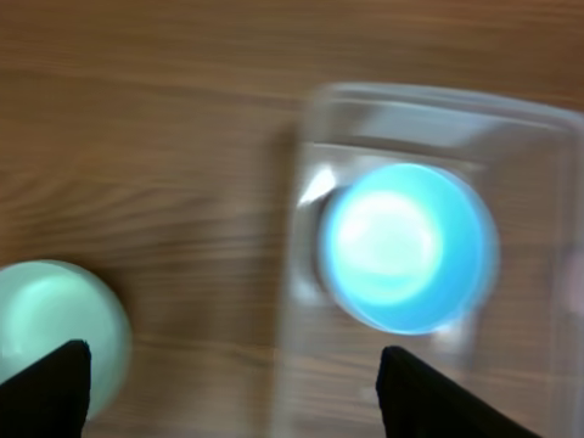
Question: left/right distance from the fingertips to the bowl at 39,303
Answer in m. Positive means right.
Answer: -0.159

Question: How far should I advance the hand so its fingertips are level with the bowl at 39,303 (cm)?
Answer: 18.4

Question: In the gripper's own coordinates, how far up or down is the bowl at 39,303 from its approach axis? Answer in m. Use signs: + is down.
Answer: 0.127

